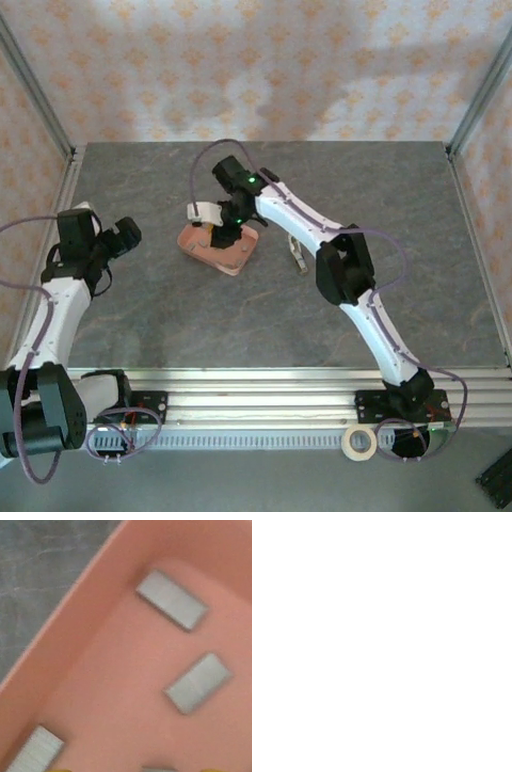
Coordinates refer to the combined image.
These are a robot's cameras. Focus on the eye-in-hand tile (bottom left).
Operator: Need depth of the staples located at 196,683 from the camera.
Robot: 15.4 centimetres
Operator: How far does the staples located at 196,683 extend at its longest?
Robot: 2.4 centimetres
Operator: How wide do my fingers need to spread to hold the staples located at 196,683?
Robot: 1.3 centimetres
